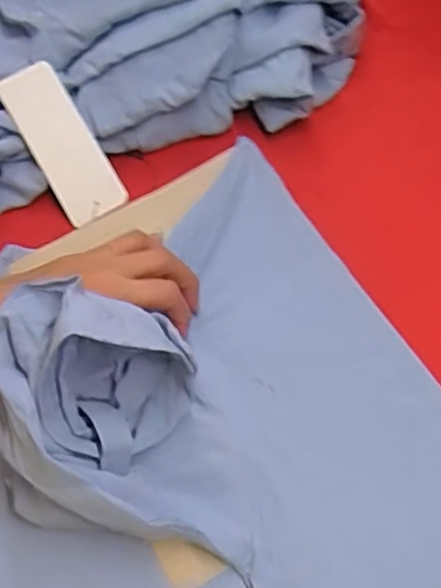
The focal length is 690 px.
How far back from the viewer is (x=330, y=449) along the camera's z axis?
0.419 metres

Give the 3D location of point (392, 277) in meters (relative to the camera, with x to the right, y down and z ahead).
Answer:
(0.120, -0.011, 0.505)

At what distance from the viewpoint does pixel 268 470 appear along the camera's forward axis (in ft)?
1.358

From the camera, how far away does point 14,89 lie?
0.493m

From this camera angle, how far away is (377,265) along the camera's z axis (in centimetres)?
51.0

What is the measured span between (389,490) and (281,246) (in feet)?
0.566

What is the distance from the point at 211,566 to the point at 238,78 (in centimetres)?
34.6

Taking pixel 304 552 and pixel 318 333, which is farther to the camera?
pixel 318 333

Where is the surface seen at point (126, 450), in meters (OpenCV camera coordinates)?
(-0.056, 0.092, 0.399)

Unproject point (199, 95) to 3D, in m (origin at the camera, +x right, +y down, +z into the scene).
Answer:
(-0.016, -0.147, 0.515)

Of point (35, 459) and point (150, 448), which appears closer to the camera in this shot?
point (35, 459)

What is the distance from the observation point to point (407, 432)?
0.425m

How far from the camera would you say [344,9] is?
54.6 cm

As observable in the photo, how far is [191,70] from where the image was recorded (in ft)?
1.658

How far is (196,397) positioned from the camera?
1.402ft

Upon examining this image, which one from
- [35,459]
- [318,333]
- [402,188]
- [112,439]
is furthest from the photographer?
[402,188]

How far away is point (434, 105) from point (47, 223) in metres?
0.308

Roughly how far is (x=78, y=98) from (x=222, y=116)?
0.110 metres

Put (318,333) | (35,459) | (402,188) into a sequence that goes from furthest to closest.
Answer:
1. (402,188)
2. (318,333)
3. (35,459)

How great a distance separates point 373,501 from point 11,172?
1.112 feet

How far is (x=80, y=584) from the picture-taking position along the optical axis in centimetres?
39.2

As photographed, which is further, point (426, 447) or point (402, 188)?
point (402, 188)
